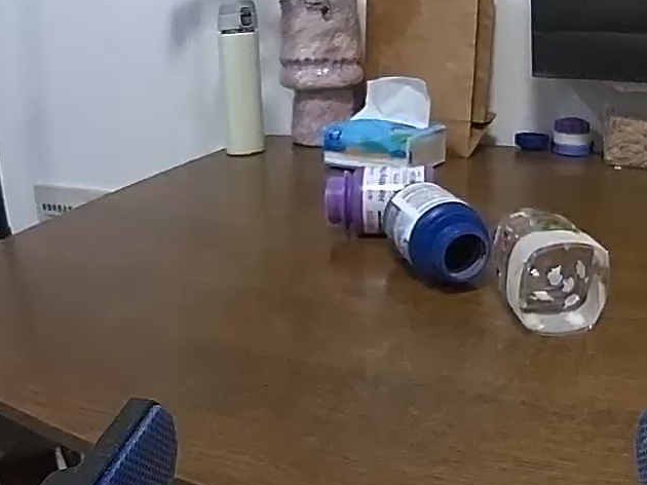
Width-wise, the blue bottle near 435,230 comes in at 64 millimeters.
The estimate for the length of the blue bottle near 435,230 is 95 millimeters.
